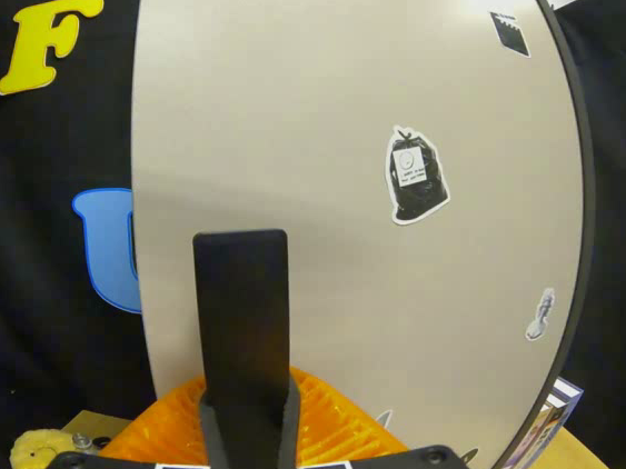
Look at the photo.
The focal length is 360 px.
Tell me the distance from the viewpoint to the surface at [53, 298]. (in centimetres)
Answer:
Approx. 62.5 cm.
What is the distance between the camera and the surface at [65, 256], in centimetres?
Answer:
Approx. 62.9 cm.
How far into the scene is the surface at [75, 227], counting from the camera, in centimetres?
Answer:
Approx. 63.1 cm.
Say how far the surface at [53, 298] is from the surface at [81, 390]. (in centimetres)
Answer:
Approx. 26.8 cm.
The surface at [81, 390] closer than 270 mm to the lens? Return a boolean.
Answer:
False
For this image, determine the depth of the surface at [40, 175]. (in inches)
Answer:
Approx. 23.8 in.
